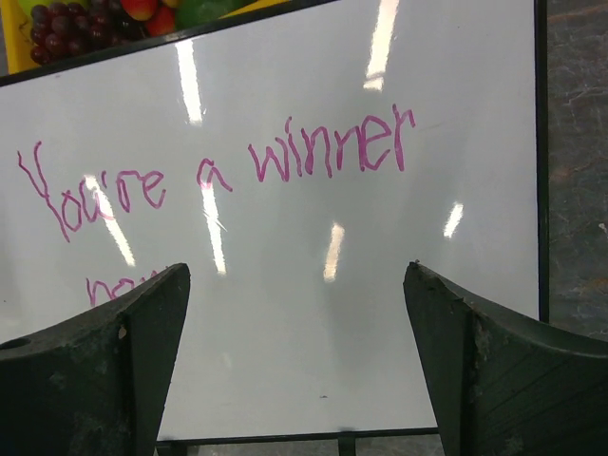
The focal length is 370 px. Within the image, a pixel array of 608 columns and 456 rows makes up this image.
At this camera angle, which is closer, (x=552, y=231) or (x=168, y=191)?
(x=168, y=191)

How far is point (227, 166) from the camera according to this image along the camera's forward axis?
231 mm

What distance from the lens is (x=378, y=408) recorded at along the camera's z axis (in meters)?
0.273

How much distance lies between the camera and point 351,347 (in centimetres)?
26.0

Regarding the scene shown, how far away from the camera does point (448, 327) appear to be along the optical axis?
0.104 metres

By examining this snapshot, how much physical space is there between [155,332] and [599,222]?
0.371 meters

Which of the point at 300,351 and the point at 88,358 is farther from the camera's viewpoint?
the point at 300,351

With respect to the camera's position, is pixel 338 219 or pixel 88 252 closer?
pixel 338 219

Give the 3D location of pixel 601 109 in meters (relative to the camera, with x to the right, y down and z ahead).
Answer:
(0.280, -0.111, 0.344)

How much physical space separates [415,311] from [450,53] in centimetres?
14.3

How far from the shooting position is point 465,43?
19.5 centimetres

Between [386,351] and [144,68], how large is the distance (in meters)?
0.239

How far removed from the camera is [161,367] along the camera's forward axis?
0.117 m

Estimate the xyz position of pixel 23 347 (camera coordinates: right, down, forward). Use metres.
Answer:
(-0.053, 0.023, 0.070)

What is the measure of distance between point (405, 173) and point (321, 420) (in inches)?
7.69

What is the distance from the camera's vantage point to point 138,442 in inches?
3.89

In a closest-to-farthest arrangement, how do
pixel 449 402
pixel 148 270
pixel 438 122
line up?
pixel 449 402, pixel 438 122, pixel 148 270

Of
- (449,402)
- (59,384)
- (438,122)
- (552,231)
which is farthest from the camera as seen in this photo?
(552,231)

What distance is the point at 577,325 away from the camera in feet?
1.001

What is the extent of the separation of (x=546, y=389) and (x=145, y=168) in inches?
9.30

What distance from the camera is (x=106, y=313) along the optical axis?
0.093m

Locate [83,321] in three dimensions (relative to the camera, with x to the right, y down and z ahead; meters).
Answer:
(-0.053, 0.023, 0.089)

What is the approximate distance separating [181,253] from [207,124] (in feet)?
0.289
